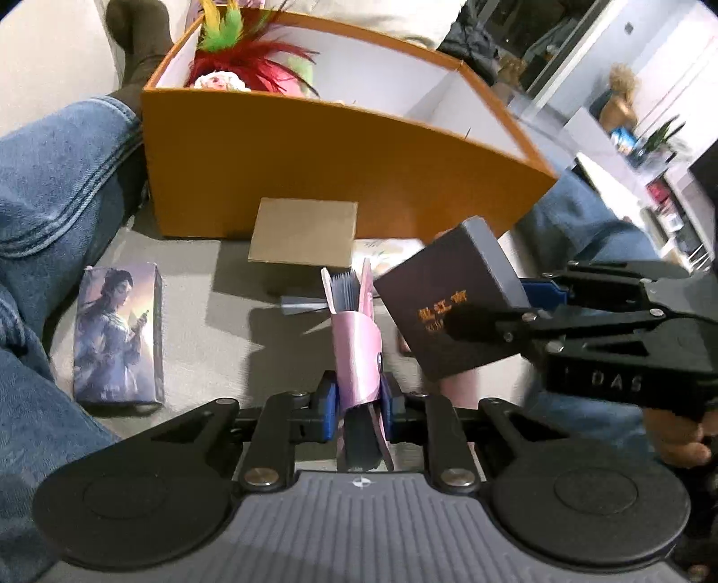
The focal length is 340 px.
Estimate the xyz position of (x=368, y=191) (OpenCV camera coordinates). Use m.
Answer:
(0.006, -0.069, 0.210)

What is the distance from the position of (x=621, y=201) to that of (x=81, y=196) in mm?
1098

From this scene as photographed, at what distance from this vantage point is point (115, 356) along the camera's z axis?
0.151 m

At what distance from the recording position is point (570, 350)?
0.352ft

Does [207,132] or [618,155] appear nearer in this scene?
[207,132]

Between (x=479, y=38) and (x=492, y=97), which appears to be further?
(x=479, y=38)

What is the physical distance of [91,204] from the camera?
14.0cm

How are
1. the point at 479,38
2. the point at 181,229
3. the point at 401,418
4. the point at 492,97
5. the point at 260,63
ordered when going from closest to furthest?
the point at 401,418
the point at 181,229
the point at 260,63
the point at 492,97
the point at 479,38

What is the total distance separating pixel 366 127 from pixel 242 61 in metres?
0.166

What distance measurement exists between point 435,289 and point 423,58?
11.94 inches

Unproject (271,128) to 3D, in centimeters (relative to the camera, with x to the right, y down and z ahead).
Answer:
(-4.6, -8.7, 15.4)

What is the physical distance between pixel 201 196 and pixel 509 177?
21.3 cm

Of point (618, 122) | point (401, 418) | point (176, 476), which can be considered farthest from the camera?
point (618, 122)

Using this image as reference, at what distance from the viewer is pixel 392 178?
0.668ft

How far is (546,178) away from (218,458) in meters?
0.273

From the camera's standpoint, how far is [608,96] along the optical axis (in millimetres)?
1725

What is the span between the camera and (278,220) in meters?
0.182

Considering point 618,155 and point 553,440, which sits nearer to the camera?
point 553,440

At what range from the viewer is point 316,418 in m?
0.097

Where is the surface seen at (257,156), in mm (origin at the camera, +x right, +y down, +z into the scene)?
(-56, -78, 168)

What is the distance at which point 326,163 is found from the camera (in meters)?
0.182

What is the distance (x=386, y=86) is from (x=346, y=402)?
0.363 m

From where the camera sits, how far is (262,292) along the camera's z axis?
0.733 ft
